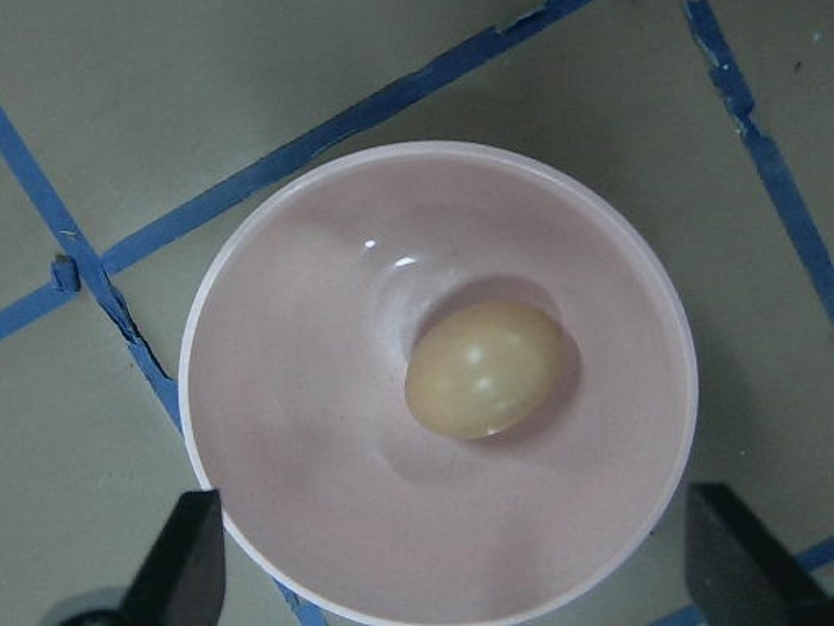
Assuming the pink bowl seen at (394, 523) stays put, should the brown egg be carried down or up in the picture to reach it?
down
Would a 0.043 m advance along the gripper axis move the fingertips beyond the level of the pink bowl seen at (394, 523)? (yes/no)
no
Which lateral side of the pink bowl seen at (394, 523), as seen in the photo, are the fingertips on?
right
